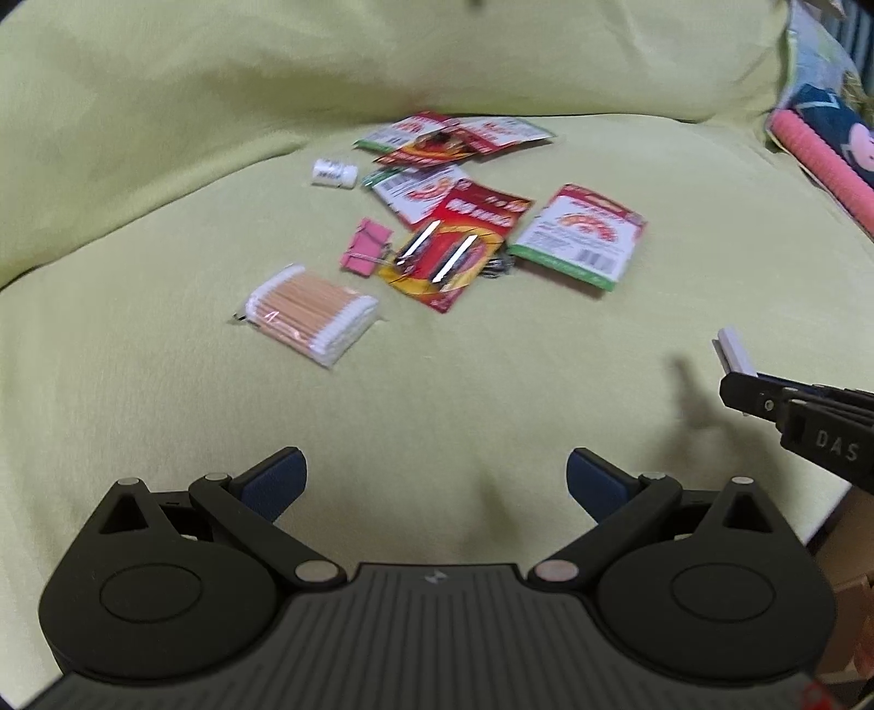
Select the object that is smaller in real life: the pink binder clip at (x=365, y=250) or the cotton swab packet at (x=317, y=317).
the pink binder clip
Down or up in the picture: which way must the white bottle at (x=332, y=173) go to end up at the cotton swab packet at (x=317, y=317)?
down
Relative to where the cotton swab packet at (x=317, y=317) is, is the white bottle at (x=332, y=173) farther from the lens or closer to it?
farther
